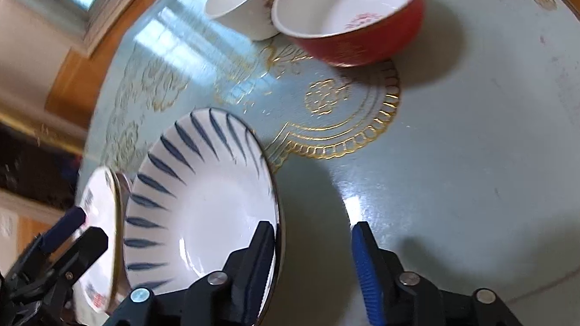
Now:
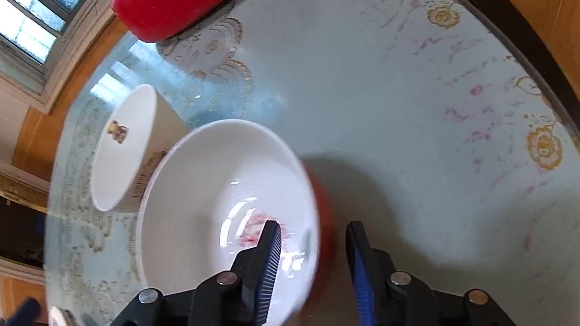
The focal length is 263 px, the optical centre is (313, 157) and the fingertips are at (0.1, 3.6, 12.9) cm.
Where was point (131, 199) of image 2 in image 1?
[259, 4]
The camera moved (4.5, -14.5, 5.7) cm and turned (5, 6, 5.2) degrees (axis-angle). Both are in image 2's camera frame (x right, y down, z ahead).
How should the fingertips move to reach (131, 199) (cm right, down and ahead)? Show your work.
Same point in image 1: (259, 4)
Lens distortion: too large to triangulate
Depth ≈ 15.7 cm
Right of the camera ≈ -13.3 cm
Down from the camera ≈ 3.1 cm
From the fingertips = (right, down, depth) - fingertips = (-13.3, 3.1, 15.7) - (0.1, 3.6, 12.9) = (-13.4, -0.5, 2.8) cm
Is that point where the fingertips would close? no
